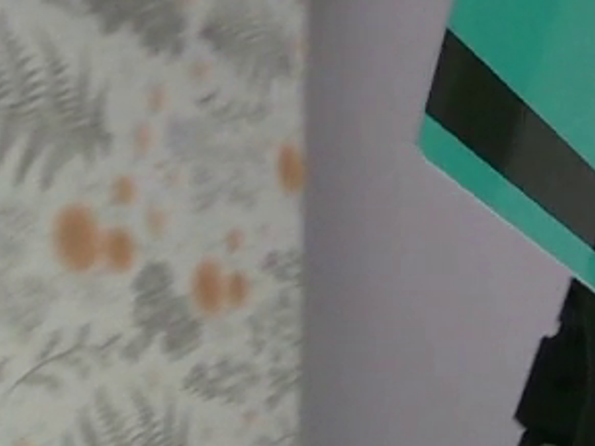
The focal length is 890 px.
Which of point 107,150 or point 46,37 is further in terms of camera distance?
point 107,150

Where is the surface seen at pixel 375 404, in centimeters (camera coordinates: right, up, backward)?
(6.7, -16.1, -81.5)

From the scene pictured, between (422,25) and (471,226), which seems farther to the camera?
(422,25)

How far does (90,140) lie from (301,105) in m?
0.309

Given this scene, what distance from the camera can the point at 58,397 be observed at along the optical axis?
0.504m

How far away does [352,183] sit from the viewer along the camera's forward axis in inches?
34.03

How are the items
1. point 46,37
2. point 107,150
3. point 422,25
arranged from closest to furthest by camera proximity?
point 46,37 < point 107,150 < point 422,25

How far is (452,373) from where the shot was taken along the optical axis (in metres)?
0.789

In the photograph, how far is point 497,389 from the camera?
77.0 centimetres

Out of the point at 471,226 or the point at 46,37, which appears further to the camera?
the point at 471,226

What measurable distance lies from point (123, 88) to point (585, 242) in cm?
46.6

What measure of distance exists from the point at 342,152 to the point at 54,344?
43.6 centimetres

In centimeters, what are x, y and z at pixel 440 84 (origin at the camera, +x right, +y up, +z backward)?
(1.9, 1.8, -11.8)

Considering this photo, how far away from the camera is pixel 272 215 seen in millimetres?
750

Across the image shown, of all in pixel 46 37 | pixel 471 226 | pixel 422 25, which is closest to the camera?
pixel 46 37

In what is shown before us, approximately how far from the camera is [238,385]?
0.679 metres

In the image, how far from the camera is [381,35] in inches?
34.71

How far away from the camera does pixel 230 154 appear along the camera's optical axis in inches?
27.47

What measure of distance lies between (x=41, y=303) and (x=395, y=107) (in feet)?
1.511

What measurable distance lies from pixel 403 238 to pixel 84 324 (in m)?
0.379

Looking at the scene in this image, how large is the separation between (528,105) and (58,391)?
1.390 ft

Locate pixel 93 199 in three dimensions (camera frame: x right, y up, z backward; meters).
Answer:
(-0.128, 0.015, -0.544)

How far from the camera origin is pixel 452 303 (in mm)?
800
